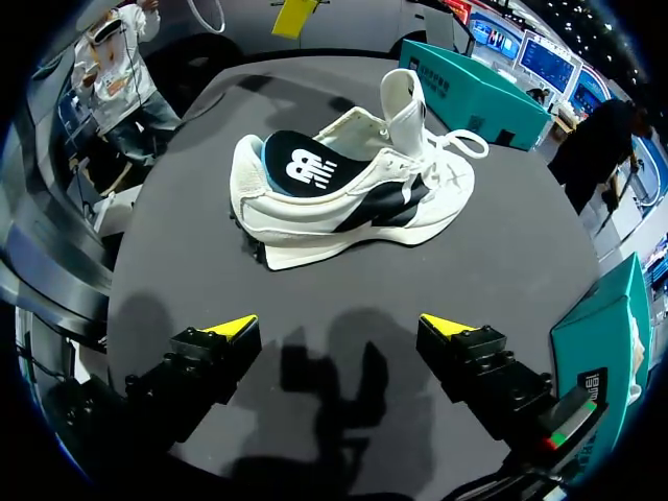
Q1. farther from camera: the shoe at pixel (x=355, y=193) or the surface at (x=367, y=77)?
A1. the surface at (x=367, y=77)

Q2. What is the true 3D distance from the shoe at pixel (x=355, y=193) to the surface at (x=486, y=199), in cm?
A2. 25.9 centimetres

Q3. What distance separates the surface at (x=500, y=128) from the camera, in cm?
A3. 34.7 centimetres

Q4. Tell me if the surface at (x=354, y=347) is farther away than the surface at (x=486, y=199). Write 1 for yes and 0 for no.
A4. 0

